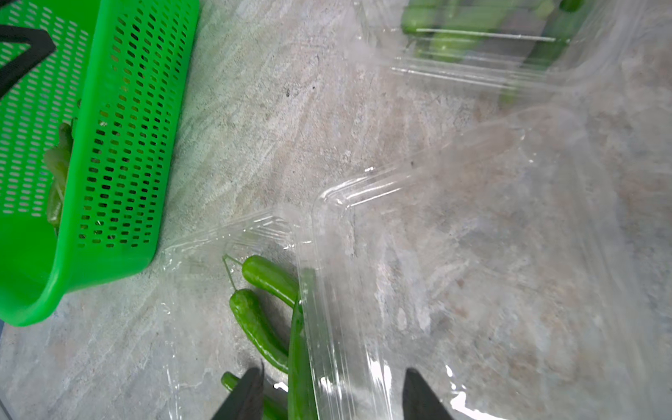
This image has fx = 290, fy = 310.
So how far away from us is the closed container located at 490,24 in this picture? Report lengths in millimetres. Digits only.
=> 165
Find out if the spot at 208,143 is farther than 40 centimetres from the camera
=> No.
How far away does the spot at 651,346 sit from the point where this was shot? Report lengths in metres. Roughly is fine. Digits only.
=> 0.14
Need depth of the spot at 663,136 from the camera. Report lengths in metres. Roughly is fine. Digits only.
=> 0.15
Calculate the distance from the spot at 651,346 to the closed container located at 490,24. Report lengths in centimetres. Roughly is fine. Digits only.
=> 18
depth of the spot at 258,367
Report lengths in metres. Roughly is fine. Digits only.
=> 0.24
